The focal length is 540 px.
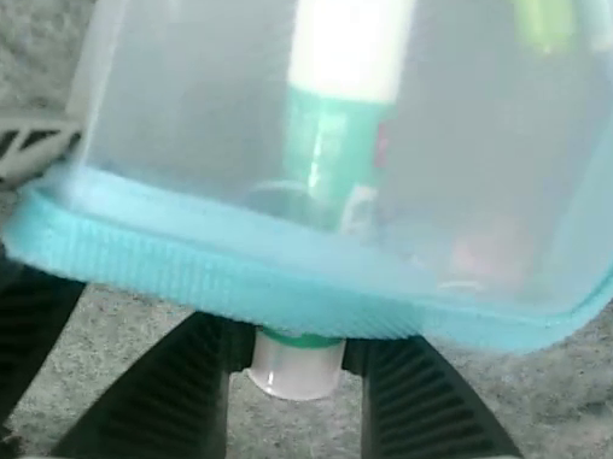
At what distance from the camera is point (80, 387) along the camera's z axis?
9.78 inches

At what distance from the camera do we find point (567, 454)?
253 mm

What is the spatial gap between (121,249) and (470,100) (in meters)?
0.107

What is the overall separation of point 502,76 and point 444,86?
0.058ft

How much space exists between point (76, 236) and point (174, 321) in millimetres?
137

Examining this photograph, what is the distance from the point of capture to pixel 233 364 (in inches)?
4.36

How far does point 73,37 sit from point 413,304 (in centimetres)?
13.7

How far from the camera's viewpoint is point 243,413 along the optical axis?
251mm

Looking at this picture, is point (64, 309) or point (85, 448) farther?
point (64, 309)

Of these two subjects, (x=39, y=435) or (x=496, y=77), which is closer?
(x=496, y=77)

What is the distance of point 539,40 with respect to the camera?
15.2 centimetres

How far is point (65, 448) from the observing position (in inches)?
3.13

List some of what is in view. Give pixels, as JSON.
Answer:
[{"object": "glue stick", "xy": [339, 84]}]

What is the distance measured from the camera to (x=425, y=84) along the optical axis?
0.151m

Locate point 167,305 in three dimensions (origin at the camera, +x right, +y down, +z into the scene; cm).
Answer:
(-5.6, 3.1, 22.3)

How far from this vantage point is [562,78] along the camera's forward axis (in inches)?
6.14

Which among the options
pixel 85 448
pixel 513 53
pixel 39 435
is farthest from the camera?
pixel 39 435

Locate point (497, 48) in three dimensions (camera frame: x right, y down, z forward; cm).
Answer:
(5.4, -5.1, 15.1)
